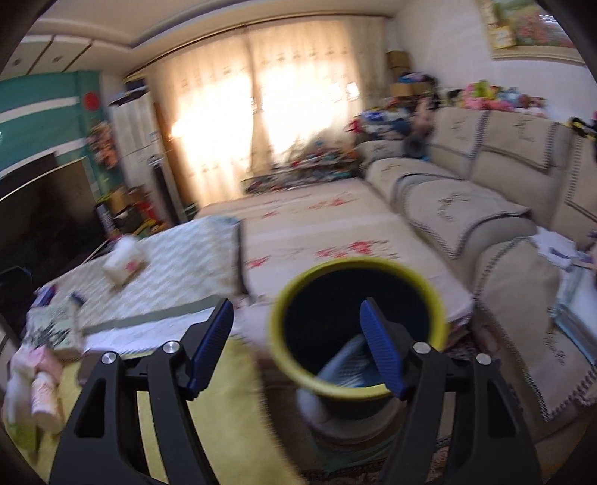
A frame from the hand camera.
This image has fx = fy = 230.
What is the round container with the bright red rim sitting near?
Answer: Its rim is yellow, not red.
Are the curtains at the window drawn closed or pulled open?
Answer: The curtains are drawn closed across the window.
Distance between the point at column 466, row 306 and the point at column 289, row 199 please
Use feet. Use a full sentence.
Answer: The actual distance between the point at column 466, row 306 and the point at column 289, row 199 is close to 5.7 feet.
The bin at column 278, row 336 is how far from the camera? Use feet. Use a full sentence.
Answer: The bin at column 278, row 336 sits 0.9 feet from the camera.
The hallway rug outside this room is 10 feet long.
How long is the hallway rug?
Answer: 10 feet
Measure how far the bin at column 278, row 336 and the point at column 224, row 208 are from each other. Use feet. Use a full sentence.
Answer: The point at column 224, row 208 lies at a distance from the bin at column 278, row 336 of about 7.4 feet.
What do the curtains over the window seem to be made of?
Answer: They seem to be made of a thin fabric that lets light through.
